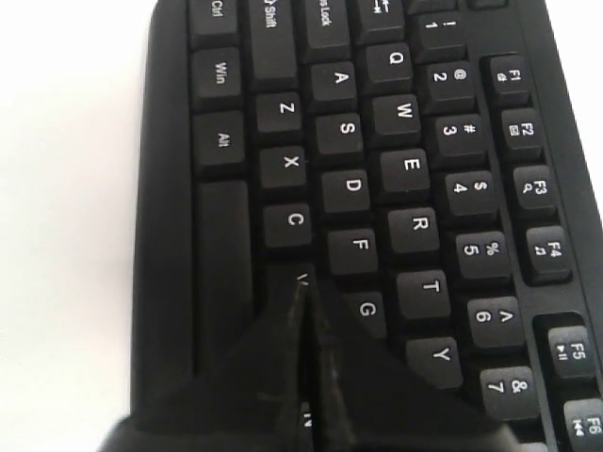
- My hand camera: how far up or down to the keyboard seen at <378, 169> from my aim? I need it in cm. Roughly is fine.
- 3cm up relative to the gripper axis.
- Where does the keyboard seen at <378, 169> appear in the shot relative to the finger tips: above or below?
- In the shot, the keyboard seen at <378, 169> is above the finger tips.
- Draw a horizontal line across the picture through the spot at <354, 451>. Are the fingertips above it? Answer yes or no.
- Yes.
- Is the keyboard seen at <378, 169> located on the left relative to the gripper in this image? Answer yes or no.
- No
